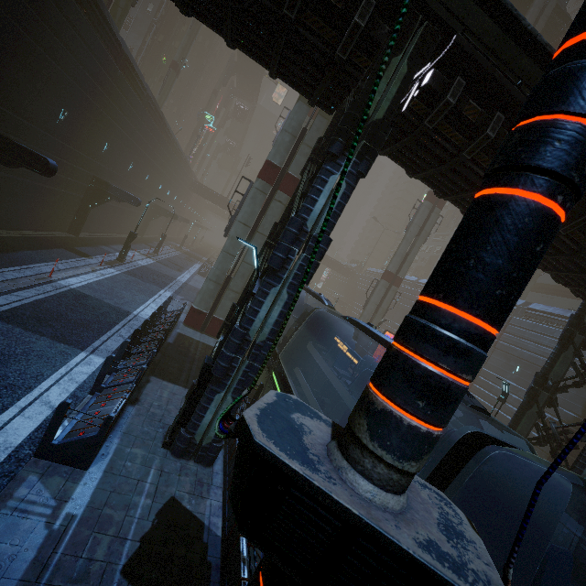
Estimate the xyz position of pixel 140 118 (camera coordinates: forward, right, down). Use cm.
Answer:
(2558, -1331, -1523)

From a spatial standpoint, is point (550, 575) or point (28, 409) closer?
point (550, 575)

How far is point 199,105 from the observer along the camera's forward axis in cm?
7806

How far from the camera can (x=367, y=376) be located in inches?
306

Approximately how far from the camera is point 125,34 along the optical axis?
124 feet

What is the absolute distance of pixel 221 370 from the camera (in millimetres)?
7176

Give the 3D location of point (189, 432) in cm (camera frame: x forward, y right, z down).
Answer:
(737, -259, 351)

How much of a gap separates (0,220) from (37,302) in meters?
9.25

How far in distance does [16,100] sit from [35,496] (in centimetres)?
1721

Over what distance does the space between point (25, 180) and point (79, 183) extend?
5329mm

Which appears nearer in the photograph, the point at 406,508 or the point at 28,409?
the point at 406,508

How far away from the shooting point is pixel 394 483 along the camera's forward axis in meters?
0.91

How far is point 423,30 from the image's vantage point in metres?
6.75

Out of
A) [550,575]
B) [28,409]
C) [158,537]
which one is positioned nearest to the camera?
[550,575]

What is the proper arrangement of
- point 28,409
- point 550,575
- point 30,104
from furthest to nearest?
point 30,104 > point 28,409 > point 550,575

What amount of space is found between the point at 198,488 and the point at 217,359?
3.00 metres

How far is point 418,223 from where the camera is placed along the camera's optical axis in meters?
29.8

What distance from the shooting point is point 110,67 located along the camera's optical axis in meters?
18.3

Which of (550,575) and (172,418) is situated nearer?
(550,575)

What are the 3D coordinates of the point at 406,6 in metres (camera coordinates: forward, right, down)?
(0.77, 0.30, -0.75)

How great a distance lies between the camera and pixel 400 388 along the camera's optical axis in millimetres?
915

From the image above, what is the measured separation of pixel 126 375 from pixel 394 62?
35.3ft

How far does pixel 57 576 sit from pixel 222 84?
7575cm
